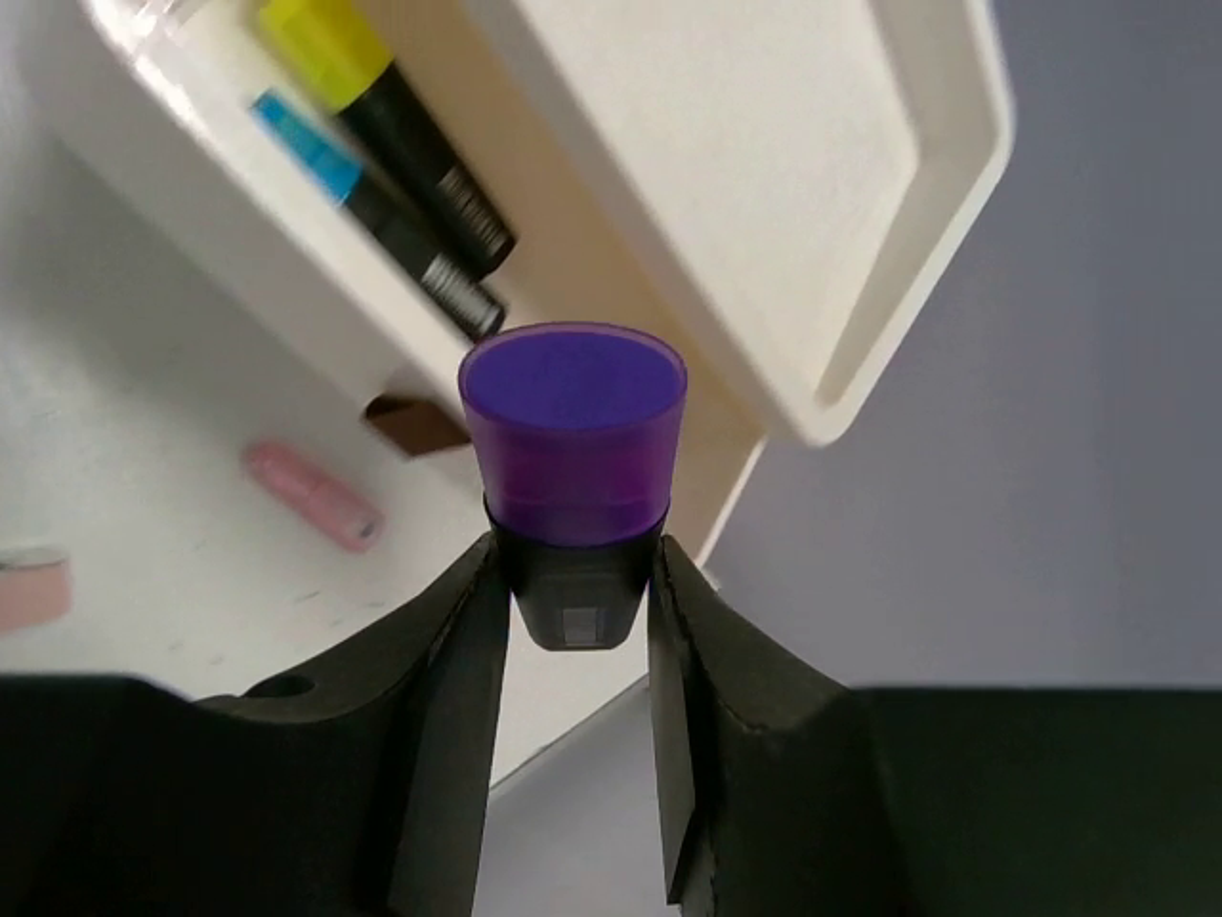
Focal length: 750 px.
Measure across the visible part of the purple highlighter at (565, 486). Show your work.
Actual size ≈ 2.8 cm
Endpoints: (485, 486), (669, 486)
Size in pixels = 669 - 485 = 184 px
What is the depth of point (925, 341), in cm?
48.5
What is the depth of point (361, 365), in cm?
22.4
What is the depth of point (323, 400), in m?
0.412
